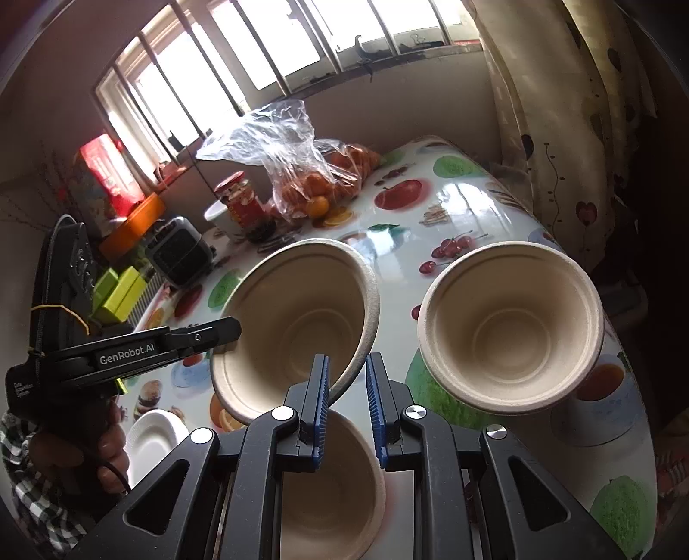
<question>From this vantage point, how far off is the spot at pixel 442,297? A rough figure will do. Don't use digits.</question>
<answer>seven inches</answer>
<question>What's the camera-distance offset of the spot at pixel 516,159 beyond the spot at pixel 398,455? A rough figure will do. Don't use digits.</question>
<answer>sixteen inches</answer>
<question>What's the 3D distance the spot at pixel 239,325 to the spot at pixel 372,390? A rough figure will do. Don't use digits.</question>
<answer>five inches</answer>
<question>Which of these two is further from the camera: the spot at pixel 321,269, the spot at pixel 372,390?</question>
<answer>the spot at pixel 321,269</answer>
<question>The spot at pixel 513,248 closer than 3 inches to the lens?</question>
<answer>no</answer>
